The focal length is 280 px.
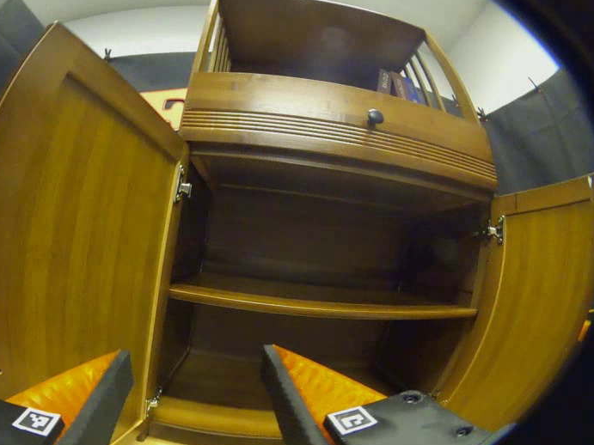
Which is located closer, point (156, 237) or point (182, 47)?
point (156, 237)

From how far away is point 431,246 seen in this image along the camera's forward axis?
0.662 m

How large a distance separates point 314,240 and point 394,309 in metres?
0.338

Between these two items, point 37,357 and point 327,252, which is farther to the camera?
point 327,252

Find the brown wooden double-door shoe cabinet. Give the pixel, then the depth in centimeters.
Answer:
[334,173], 43.8 centimeters

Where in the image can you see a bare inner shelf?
(317, 301)

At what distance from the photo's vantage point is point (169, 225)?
30.1 cm

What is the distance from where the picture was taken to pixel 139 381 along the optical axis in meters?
0.262

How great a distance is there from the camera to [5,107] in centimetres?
6.4

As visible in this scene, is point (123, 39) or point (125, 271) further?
point (123, 39)

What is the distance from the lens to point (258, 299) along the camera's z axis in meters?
0.383

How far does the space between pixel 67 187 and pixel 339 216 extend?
66.3 centimetres

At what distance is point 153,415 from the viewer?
0.312 m

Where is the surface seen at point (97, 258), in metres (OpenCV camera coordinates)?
(-0.150, 0.032, 0.168)

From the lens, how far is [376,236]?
2.508 feet

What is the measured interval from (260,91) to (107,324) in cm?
42.4

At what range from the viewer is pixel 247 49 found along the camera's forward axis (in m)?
0.766

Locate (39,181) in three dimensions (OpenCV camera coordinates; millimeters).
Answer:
(-137, -28, 100)

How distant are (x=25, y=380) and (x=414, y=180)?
532mm
